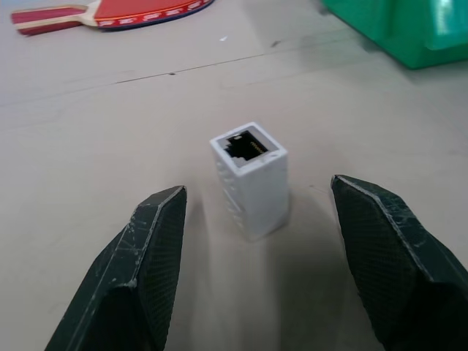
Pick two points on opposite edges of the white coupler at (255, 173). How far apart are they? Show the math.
Physical size ≈ 3.9 cm
Edge pixels: (241, 126), (273, 230)
Apparent size = √((273 − 241)² + (230 − 126)²) = 109 px
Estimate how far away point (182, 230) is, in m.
0.100
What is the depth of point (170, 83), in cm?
20.2
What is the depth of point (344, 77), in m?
0.172
